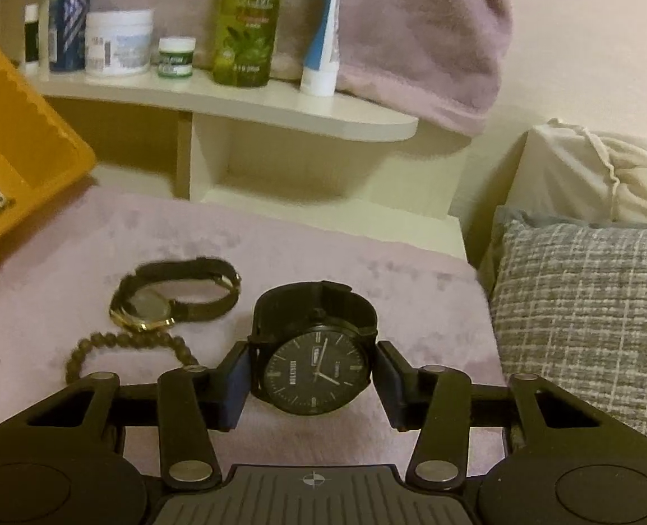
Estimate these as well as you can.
Length of the straight line joining the surface at (169, 64) and the surface at (639, 218) (cm)? Roughly is fine.
39
Length of the straight line joining the surface at (481, 222) and the surface at (247, 111) (cm)? Roughly is fine.
27
Length of the straight line joining the surface at (529, 142) and the surface at (588, 46) (cm)? Roughly is fine.
12
How far does the camera sit from the surface at (481, 222) (cm)? Roughly is fine.
42
